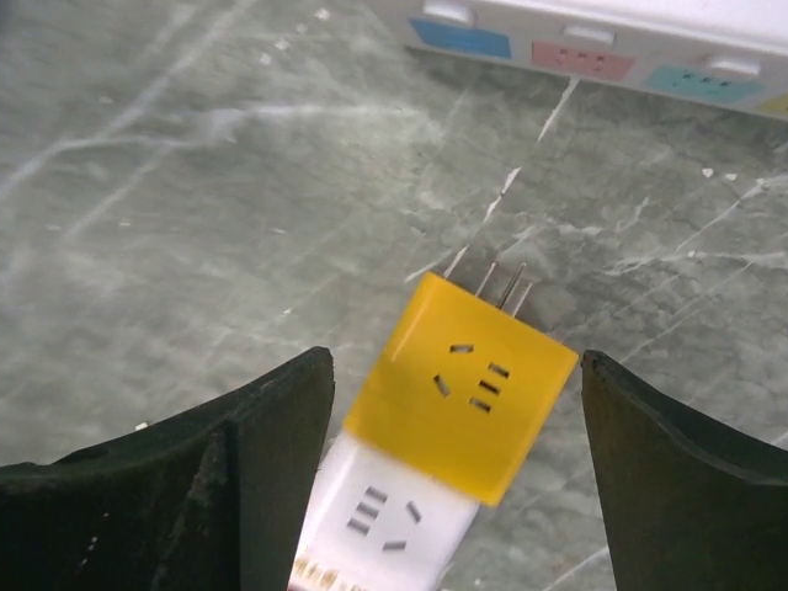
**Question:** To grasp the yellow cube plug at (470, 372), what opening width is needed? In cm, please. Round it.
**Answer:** 6 cm.

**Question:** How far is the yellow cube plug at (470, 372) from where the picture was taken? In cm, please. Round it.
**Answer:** 18 cm.

